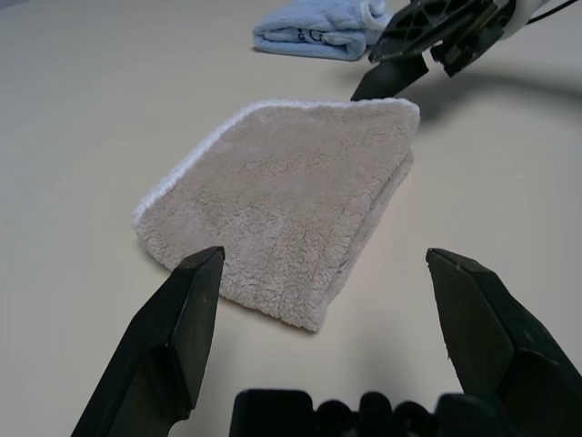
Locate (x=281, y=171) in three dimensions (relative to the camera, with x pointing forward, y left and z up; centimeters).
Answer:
(24.7, 0.6, 3.4)

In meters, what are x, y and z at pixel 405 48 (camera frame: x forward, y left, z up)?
(0.263, -0.084, 0.126)

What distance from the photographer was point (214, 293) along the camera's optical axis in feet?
0.370

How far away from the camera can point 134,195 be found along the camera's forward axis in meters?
0.280

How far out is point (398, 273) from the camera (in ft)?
0.700

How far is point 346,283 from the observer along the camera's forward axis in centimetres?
21.2

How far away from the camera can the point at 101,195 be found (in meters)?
0.284

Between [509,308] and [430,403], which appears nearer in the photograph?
[509,308]

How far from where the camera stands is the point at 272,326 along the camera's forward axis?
19.4 centimetres

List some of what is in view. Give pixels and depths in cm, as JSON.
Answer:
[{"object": "towel", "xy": [281, 199], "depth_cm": 22.4}]

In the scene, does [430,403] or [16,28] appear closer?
[430,403]

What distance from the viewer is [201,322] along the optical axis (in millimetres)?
97

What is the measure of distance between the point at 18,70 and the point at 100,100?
0.634 feet

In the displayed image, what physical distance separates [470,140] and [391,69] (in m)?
0.089

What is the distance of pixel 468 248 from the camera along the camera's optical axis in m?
0.222

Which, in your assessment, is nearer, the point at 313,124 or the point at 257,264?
the point at 257,264

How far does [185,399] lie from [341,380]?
10.7 cm

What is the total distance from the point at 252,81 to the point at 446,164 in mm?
239
